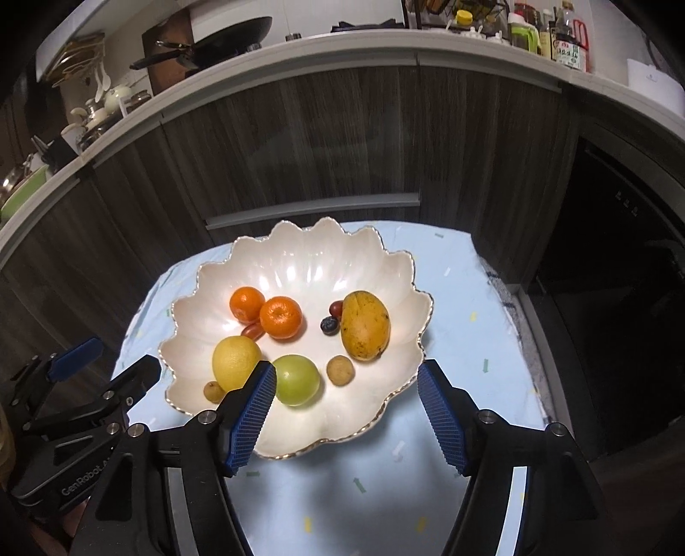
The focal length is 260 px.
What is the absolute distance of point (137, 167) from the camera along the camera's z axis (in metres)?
0.49

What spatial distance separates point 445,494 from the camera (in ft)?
0.54

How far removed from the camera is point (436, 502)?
6.39 inches

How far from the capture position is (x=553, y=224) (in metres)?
0.53

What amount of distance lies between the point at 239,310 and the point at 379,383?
17.4 cm

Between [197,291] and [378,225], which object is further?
[378,225]

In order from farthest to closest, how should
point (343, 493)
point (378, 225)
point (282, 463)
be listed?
point (378, 225) → point (282, 463) → point (343, 493)

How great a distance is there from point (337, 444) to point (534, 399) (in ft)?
0.64

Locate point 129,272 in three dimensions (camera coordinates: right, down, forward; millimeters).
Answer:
(-771, -82, 707)

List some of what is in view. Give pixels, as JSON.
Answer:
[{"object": "green jug", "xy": [523, 33]}]

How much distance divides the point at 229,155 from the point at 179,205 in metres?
0.23

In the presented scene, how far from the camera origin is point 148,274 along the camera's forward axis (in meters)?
0.80

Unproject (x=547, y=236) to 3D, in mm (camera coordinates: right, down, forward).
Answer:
(559, -164, 568)

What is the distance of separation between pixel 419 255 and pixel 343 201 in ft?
1.02

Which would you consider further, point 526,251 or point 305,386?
point 526,251

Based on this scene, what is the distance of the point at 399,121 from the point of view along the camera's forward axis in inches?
17.41

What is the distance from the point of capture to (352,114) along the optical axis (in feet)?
1.44

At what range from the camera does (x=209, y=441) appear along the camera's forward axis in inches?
2.44
